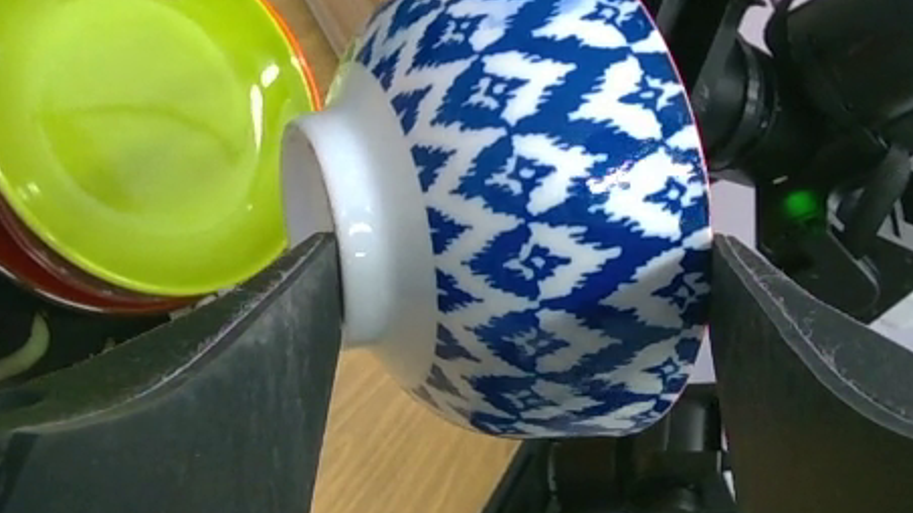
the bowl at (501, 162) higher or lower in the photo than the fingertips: higher
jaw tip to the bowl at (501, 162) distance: 2.7 cm
